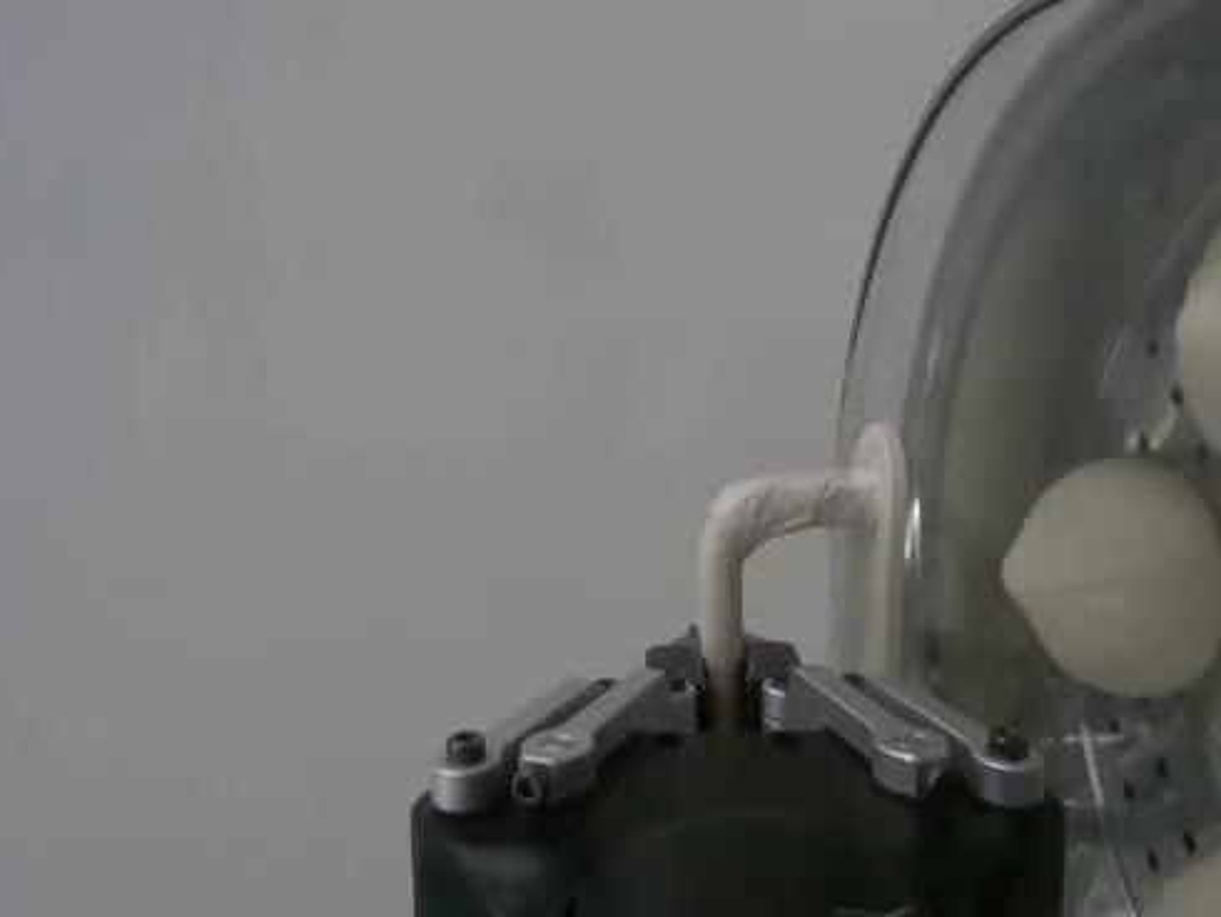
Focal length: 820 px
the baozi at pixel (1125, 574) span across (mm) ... 64
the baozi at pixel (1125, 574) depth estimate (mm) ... 253
